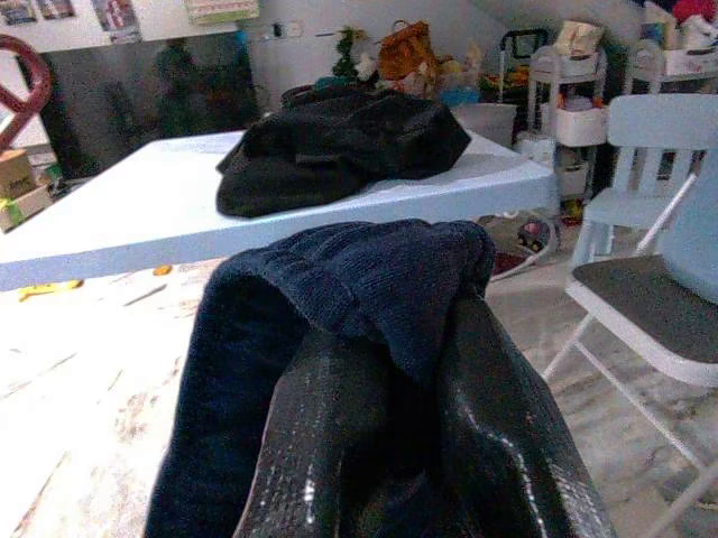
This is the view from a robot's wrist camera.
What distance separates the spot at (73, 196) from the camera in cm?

81.1

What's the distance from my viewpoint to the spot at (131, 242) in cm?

56.4

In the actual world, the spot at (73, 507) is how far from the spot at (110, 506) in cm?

9.4

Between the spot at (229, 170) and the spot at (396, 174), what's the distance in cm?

23.0

